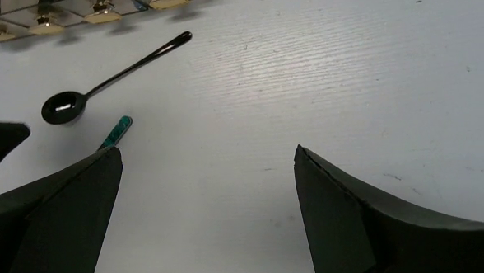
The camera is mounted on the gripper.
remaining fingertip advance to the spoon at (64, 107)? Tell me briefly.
17.3 cm in the pointing direction.
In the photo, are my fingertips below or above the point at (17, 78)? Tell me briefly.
In the photo, the fingertips are below the point at (17, 78).
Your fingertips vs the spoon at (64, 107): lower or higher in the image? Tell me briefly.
The fingertips are lower in the image.
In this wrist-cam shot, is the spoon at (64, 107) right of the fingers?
no
